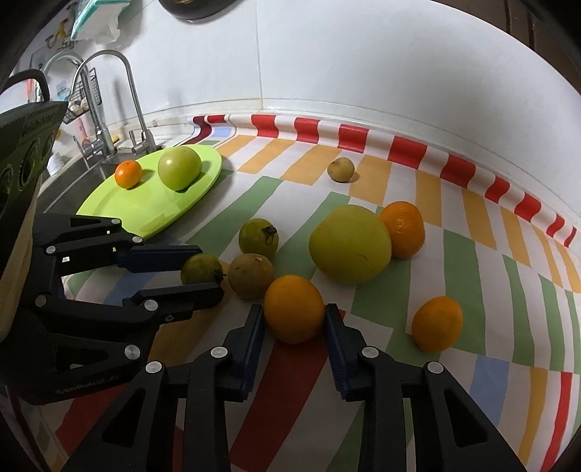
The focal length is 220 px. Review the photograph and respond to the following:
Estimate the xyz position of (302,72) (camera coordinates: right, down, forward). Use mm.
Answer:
(12, -245, 239)

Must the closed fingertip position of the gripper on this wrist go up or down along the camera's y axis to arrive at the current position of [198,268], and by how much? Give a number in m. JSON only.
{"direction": "up", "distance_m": 0.025}

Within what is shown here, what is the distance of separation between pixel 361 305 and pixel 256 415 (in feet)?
0.297

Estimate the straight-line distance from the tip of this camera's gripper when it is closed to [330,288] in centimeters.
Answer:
2.9

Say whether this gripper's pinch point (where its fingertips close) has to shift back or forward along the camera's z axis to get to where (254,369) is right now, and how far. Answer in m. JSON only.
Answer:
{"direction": "back", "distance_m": 0.048}

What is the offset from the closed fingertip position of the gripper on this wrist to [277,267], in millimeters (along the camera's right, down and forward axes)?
(-12, -24, 26)

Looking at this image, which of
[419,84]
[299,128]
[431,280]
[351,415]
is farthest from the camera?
[299,128]

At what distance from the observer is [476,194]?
0.723 feet

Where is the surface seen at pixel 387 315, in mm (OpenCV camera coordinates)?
(59, 41, 127)

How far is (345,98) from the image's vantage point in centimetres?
24.6

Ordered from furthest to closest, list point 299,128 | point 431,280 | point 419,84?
point 299,128, point 419,84, point 431,280

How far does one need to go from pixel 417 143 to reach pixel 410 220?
161 mm

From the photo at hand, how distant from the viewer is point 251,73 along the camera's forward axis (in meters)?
0.263

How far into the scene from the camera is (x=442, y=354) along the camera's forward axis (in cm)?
10.6

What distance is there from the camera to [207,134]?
14.05 inches

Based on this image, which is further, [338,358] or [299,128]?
[299,128]

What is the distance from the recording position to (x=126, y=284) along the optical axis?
0.473 feet

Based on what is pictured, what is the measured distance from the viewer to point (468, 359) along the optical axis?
10.0 cm

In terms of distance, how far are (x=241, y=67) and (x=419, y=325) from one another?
394mm

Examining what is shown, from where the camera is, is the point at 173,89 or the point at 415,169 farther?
the point at 173,89

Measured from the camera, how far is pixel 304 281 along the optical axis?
0.382ft

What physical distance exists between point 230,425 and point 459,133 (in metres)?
0.366

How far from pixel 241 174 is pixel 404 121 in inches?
8.69

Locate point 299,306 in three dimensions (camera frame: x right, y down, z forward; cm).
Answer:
(0.3, 2.7, 10.5)

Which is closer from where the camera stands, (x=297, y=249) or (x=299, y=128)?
(x=297, y=249)

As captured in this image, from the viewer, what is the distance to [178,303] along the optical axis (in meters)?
0.105
